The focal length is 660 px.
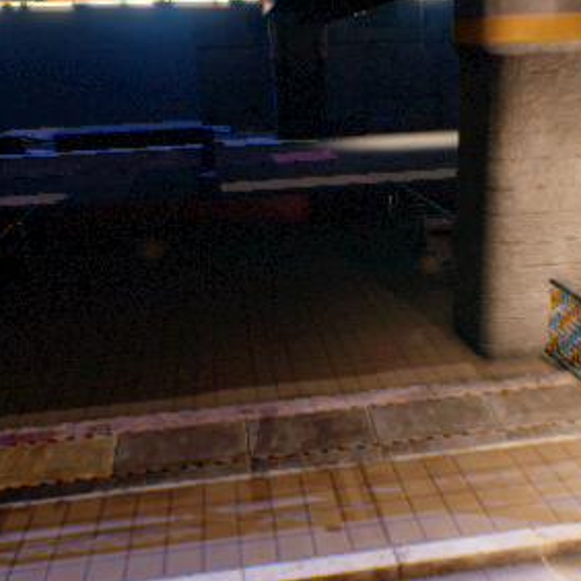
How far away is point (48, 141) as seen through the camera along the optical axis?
46493mm

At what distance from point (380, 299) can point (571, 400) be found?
4579 millimetres

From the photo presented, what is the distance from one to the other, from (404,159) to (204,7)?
24512mm

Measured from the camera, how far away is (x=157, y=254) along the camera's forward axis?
16.5m

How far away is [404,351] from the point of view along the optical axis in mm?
10462

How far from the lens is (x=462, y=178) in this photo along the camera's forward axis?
396 inches

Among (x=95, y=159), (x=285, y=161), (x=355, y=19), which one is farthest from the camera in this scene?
(x=355, y=19)

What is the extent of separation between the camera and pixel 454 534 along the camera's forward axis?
675 cm

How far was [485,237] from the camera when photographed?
9493 mm

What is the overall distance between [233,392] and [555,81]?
6.18 m

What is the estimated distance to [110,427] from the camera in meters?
8.63

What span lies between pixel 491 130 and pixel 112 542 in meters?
6.94

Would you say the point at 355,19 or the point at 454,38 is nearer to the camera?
the point at 454,38

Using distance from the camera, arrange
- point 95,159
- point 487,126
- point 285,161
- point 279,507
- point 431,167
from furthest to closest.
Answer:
1. point 95,159
2. point 285,161
3. point 431,167
4. point 487,126
5. point 279,507

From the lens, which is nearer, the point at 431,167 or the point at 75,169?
the point at 431,167

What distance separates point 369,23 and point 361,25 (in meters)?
0.65

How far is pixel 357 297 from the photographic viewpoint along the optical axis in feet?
42.2

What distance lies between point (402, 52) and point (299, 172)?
26.0 metres

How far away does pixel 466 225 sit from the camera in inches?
397

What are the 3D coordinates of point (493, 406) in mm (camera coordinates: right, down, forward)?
(2702, 1520, 8742)

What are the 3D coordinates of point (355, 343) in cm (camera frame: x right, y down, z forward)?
(108, 83, 1086)

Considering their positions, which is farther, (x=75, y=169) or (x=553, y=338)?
(x=75, y=169)

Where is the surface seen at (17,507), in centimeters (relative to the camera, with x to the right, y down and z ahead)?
(-302, 239, 758)
